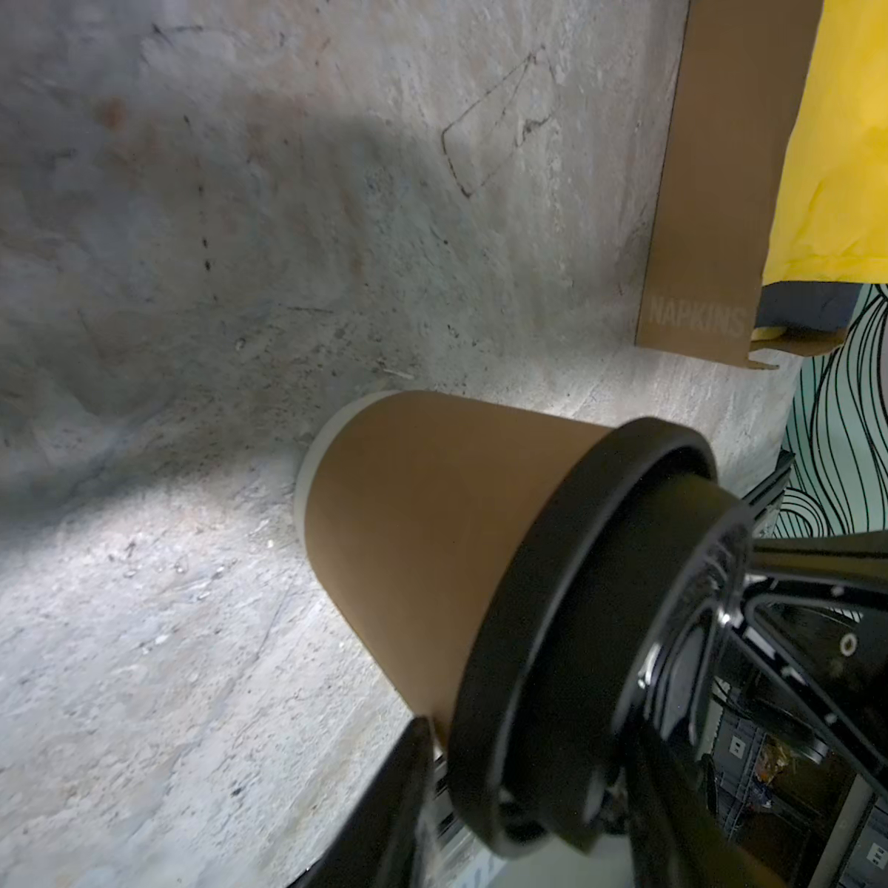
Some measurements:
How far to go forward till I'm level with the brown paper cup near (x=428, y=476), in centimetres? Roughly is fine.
Around 3cm to go.

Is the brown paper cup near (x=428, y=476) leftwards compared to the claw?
yes

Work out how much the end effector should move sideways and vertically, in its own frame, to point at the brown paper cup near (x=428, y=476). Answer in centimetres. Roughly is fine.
You'd move 2cm to the left and 4cm up.

